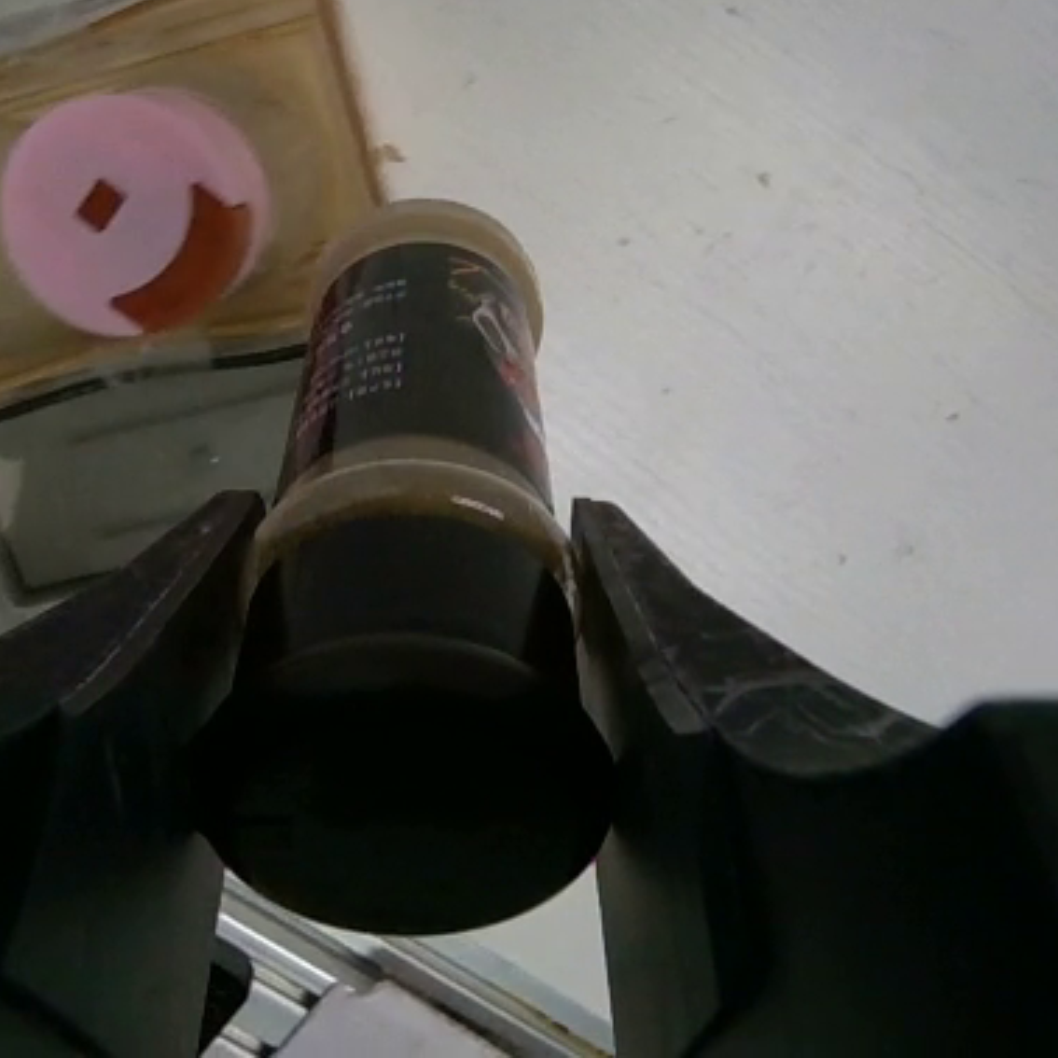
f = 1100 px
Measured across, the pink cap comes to 2.0in.
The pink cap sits 8.2in from the camera.
